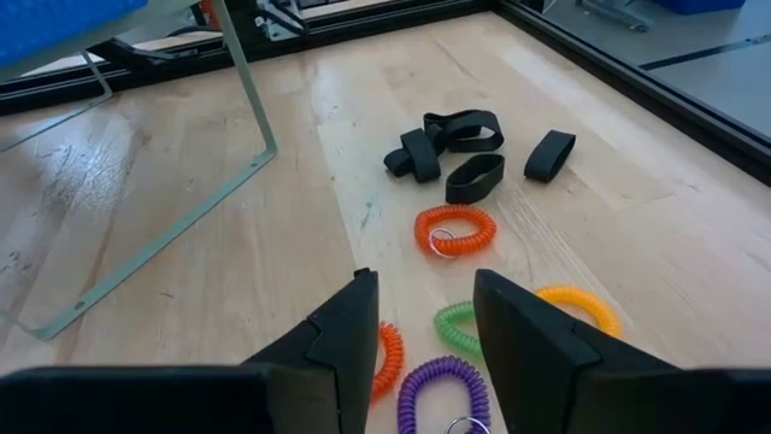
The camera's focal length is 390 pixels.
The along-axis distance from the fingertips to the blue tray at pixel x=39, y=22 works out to 4 in.
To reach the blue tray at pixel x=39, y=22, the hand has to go left.
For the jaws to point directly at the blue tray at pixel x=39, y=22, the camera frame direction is up.
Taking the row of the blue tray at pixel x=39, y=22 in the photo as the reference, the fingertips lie below it.
